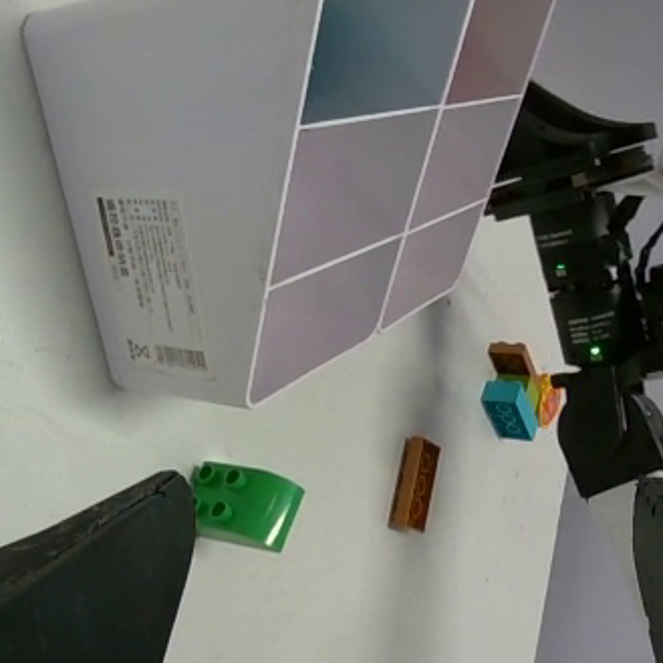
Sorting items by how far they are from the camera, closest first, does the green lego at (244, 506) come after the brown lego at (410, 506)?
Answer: no
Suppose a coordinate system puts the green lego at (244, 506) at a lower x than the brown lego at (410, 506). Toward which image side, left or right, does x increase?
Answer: right
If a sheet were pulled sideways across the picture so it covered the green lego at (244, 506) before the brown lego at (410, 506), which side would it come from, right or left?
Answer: left
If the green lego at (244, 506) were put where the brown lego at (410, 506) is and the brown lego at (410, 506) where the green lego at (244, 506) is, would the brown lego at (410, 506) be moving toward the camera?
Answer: yes
